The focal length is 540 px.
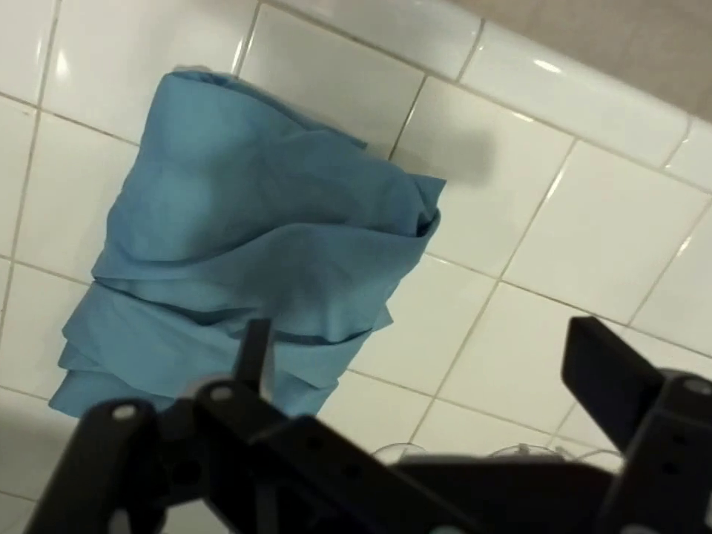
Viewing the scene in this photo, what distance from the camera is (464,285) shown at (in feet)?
1.36

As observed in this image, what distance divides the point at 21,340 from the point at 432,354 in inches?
12.61

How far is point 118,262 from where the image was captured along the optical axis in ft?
1.08

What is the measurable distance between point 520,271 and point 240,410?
0.34 m

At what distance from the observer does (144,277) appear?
1.061ft

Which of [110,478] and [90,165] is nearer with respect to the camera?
[110,478]

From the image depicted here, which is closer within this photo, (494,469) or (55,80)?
(494,469)

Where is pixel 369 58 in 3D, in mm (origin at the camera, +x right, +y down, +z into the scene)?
(8, -132, 348)

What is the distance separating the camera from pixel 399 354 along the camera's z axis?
17.17 inches

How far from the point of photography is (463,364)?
1.455 ft

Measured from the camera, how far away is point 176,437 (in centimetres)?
10.7

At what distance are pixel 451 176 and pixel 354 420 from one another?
8.51 inches

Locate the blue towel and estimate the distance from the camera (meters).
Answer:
[258,216], 0.320 meters

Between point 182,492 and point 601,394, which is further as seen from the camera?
point 601,394

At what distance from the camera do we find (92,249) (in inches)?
15.01

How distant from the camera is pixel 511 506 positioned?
87 millimetres

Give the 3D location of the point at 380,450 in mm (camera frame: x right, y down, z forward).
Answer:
(20, 159, 472)

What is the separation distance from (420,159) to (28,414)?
372 millimetres
